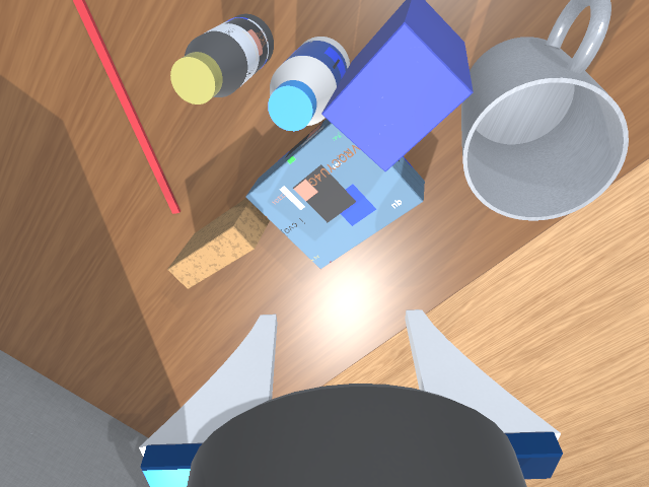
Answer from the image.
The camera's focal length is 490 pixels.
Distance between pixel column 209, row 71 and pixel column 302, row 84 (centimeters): 5.9
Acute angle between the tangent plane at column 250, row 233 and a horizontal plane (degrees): 90
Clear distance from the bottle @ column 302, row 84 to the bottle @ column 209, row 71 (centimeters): 1.9
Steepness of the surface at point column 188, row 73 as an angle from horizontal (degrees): 0
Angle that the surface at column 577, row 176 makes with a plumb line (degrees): 1
